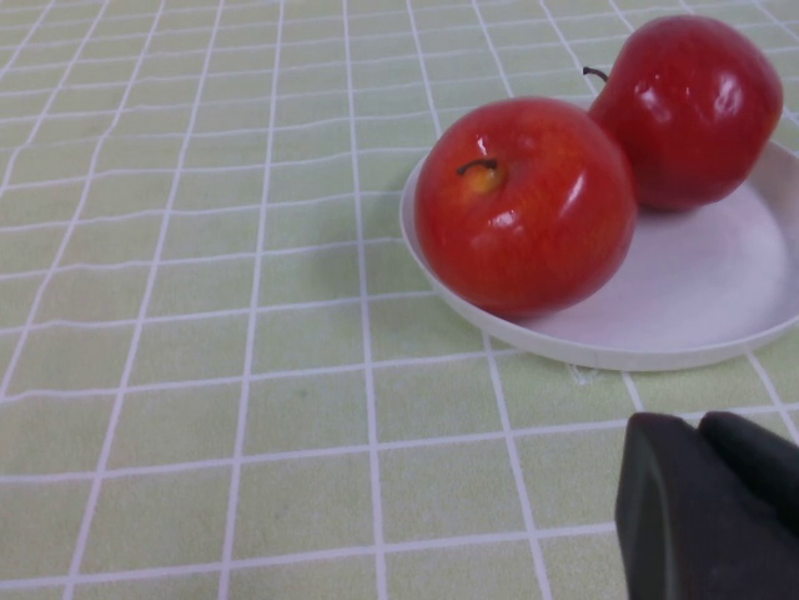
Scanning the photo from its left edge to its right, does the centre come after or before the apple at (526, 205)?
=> Before.
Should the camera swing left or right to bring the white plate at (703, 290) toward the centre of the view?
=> Right.
